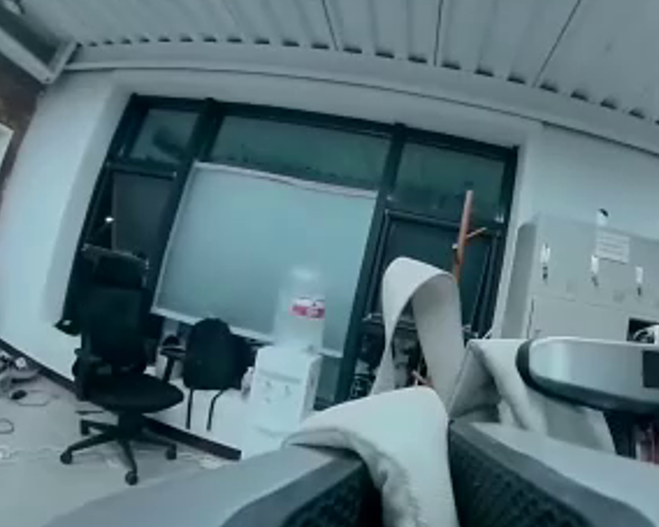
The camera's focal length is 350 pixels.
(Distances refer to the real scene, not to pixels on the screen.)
Between the spot at column 381, row 258 and the spot at column 302, row 240, what's the distance?
around 64 cm

The spot at column 646, row 217 closer than 100 cm to the lens?
no

Need the closer of the spot at column 128, row 66 and the spot at column 145, row 316 to the camera.
the spot at column 145, row 316

